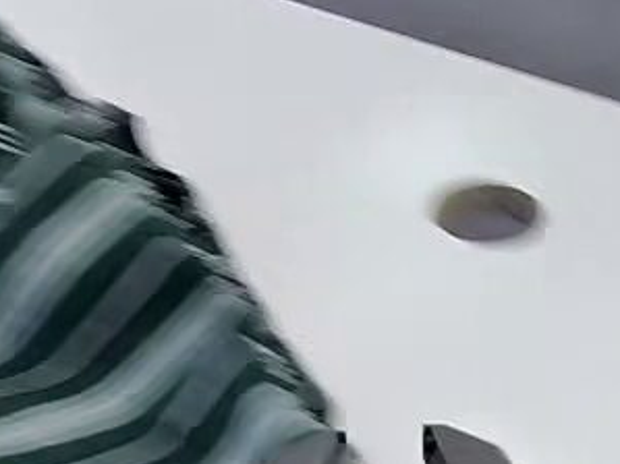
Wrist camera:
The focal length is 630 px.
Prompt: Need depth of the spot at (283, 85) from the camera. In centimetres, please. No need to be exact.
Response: Looks like 44 centimetres.

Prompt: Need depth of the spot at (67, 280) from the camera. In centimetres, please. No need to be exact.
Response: Looks like 24 centimetres.

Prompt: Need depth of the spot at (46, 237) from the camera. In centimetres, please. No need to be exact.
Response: Looks like 24 centimetres.

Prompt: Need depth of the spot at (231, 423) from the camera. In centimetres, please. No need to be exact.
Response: Looks like 21 centimetres.

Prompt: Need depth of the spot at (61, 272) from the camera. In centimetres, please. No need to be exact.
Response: Looks like 24 centimetres.

